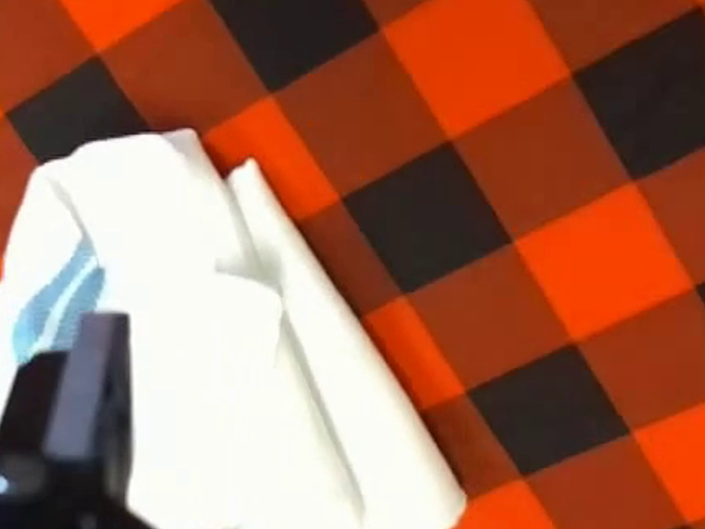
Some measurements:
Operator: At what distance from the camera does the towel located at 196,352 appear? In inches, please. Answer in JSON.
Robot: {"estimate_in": 16.4}
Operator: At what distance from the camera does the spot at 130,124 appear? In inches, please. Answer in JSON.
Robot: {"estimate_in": 15.6}
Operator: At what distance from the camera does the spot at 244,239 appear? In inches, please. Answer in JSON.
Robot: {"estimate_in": 15.8}
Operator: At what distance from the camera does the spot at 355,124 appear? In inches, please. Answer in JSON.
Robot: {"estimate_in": 15.3}
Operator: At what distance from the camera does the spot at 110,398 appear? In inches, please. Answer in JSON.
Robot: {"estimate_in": 5.2}
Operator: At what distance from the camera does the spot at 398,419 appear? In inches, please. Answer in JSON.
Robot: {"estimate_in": 16.4}
